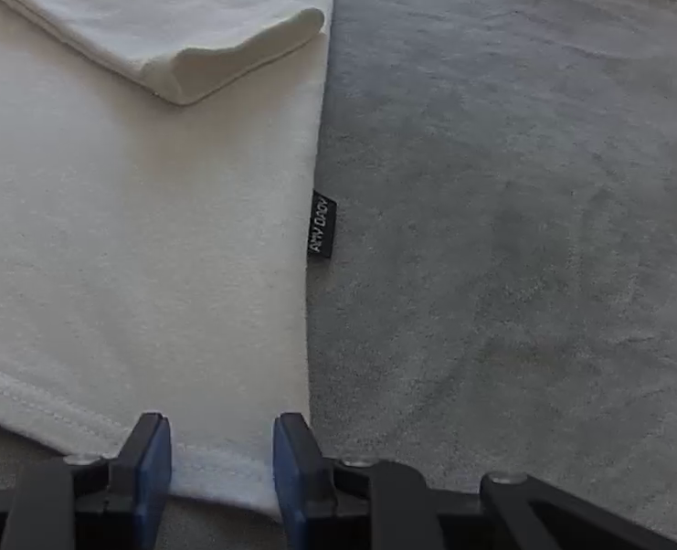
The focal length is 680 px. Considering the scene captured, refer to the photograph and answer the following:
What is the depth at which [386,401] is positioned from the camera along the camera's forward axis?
0.174m

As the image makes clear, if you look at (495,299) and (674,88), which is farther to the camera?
(674,88)

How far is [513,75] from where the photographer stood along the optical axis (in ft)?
0.937

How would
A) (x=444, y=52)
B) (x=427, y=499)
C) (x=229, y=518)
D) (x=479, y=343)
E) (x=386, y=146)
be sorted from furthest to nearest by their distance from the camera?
(x=444, y=52)
(x=386, y=146)
(x=479, y=343)
(x=229, y=518)
(x=427, y=499)

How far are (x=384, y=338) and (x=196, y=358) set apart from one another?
0.052 m

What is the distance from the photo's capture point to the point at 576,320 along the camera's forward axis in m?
0.202

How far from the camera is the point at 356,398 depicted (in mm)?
174

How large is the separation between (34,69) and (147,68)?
55 millimetres

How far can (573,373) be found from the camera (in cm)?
18.8

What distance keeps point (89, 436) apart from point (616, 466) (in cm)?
13.8

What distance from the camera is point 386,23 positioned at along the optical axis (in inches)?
11.83

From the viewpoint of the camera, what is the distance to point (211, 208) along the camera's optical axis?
20.6 cm

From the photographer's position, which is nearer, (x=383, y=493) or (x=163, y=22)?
(x=383, y=493)

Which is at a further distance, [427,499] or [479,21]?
[479,21]

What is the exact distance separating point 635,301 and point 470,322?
63 millimetres

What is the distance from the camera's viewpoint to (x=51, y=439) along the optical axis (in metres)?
0.148

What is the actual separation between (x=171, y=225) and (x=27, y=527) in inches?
5.37

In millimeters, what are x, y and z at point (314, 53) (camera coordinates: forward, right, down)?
(263, -8, -88)

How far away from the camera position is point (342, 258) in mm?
204

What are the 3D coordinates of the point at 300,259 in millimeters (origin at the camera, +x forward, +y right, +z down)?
(193, -11, -4)

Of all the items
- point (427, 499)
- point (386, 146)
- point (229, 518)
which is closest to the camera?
point (427, 499)

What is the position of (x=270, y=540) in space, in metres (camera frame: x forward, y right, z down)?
(0.146, -0.014, 0.060)
